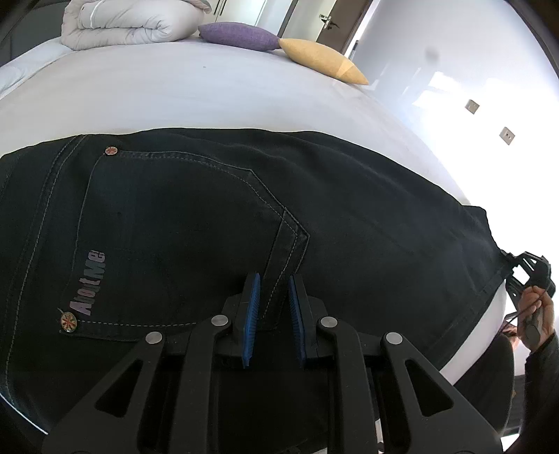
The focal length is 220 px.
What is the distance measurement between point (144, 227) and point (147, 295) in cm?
4.4

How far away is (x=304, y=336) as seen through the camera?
0.071 meters

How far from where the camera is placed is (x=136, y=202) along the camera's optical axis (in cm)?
12.4

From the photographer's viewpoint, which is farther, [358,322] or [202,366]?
[358,322]

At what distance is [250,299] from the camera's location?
0.092m

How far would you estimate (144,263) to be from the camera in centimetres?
10.9

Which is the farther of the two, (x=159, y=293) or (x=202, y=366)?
(x=159, y=293)

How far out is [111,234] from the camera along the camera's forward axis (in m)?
0.109

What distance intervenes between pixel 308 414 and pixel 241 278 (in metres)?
0.088

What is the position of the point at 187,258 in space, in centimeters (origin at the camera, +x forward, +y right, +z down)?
(11.8, -5.1, 1.7)

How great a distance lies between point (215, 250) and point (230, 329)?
60 mm

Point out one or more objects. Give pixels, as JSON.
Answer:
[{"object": "yellow pillow", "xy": [321, 59]}, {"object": "folded duvet", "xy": [129, 21]}, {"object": "purple pillow", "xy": [241, 35]}, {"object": "white bed", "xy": [196, 94]}]

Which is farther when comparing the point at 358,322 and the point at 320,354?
the point at 358,322

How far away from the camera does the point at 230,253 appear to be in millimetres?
126

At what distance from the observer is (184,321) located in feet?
0.330

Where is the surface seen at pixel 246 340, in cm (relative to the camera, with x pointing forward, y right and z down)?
(6.9, -1.0, 3.9)

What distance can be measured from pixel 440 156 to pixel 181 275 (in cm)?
174.5

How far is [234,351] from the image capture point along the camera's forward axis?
6.4 centimetres
